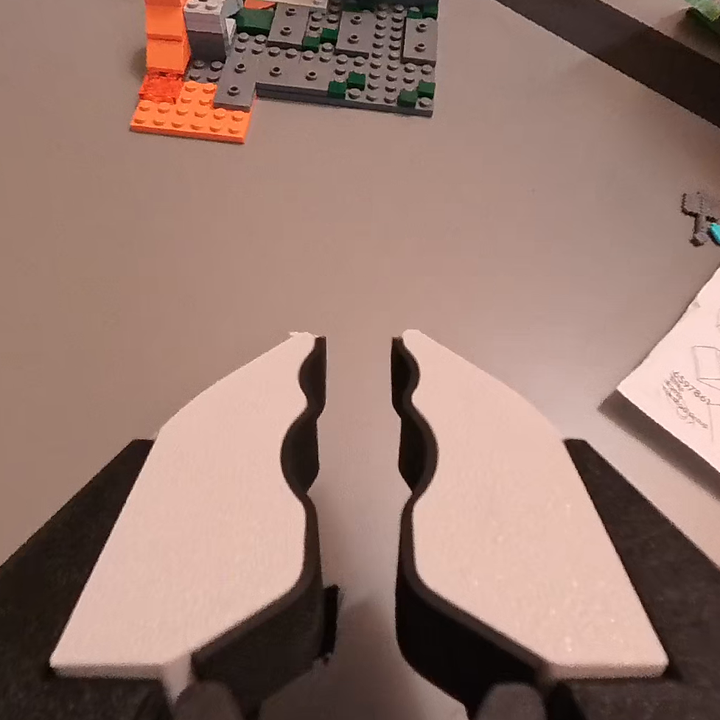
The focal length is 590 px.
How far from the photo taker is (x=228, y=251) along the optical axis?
22.7 centimetres

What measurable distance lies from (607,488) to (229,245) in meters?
0.178

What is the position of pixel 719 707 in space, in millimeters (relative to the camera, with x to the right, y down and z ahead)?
(36, 35, 58)

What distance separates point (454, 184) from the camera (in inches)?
10.01

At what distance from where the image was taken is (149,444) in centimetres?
9.3

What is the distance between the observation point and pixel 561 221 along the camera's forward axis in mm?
248

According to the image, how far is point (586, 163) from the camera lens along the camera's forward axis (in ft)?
0.878

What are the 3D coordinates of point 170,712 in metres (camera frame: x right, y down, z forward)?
(-0.020, 0.038, 0.062)

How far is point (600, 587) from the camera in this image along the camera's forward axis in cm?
7.1

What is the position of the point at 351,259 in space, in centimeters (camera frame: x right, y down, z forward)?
(-0.3, -3.8, 23.0)

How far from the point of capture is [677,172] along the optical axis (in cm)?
26.8

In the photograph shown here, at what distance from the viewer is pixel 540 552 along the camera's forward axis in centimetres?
7.5

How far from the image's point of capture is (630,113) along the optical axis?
0.946 ft
